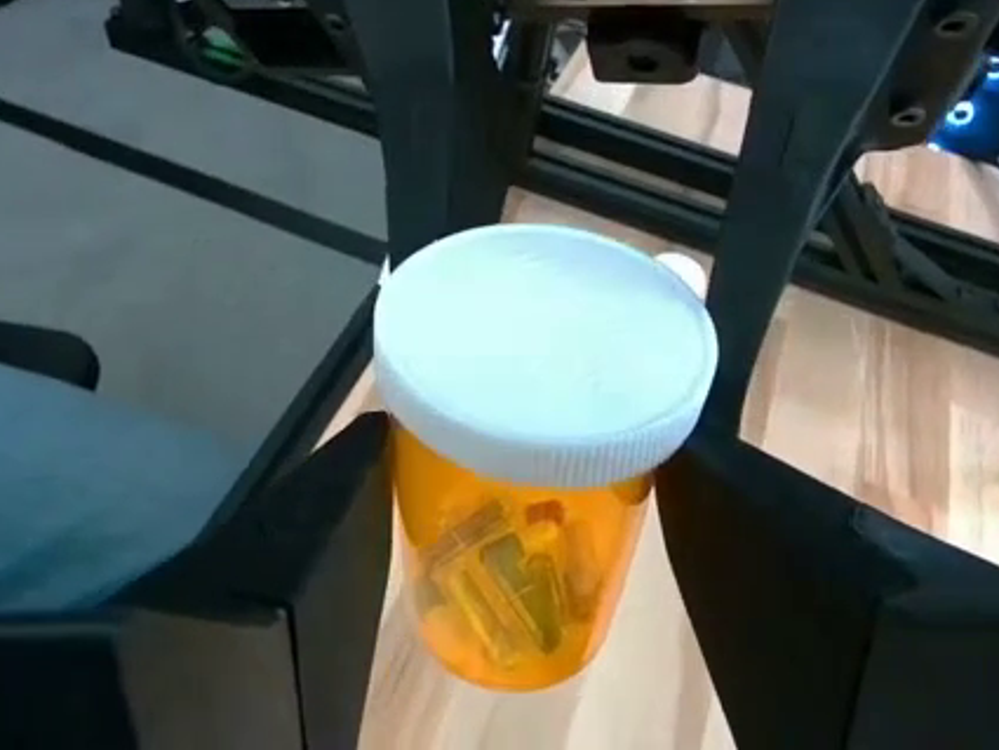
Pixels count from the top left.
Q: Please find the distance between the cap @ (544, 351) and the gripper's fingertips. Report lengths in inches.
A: 1.1 inches
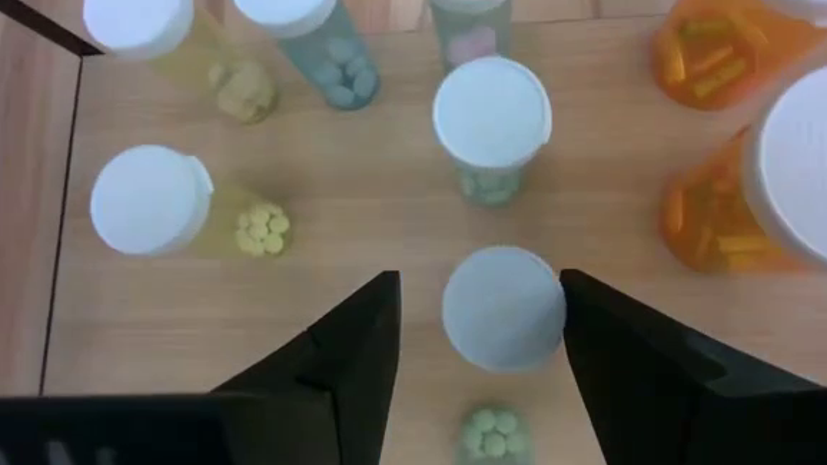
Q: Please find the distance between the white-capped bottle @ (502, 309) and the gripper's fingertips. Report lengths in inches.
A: 0.5 inches
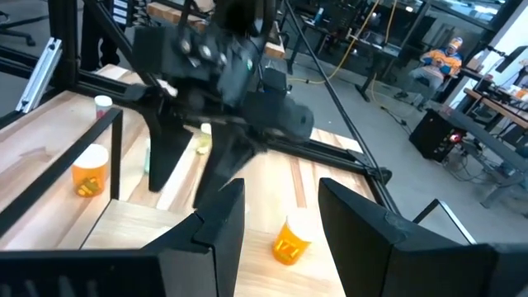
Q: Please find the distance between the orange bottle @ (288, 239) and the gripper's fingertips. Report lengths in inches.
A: 9.5 inches
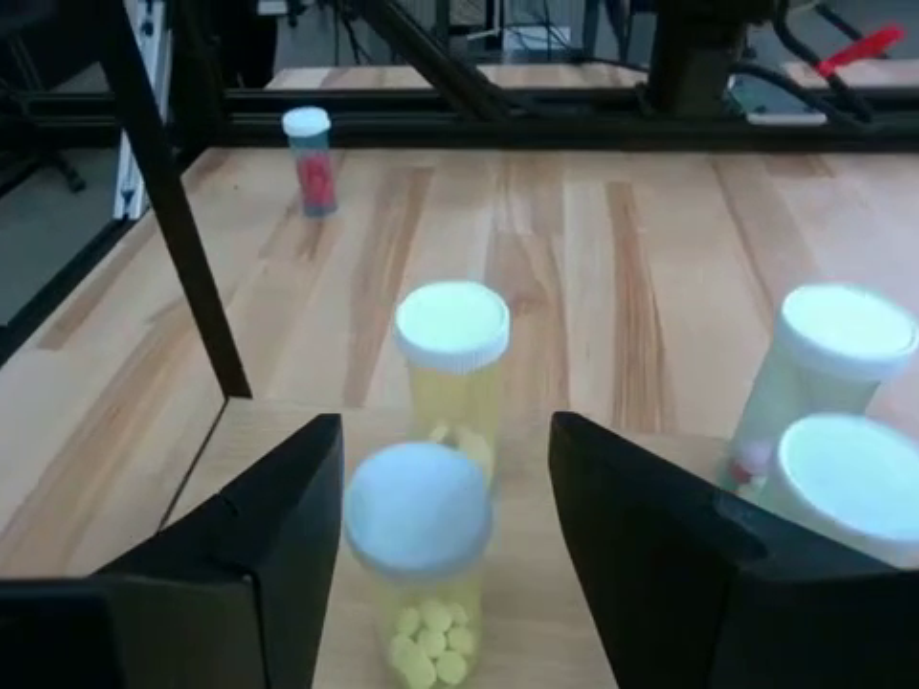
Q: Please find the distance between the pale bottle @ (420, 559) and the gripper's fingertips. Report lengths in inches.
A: 0.8 inches
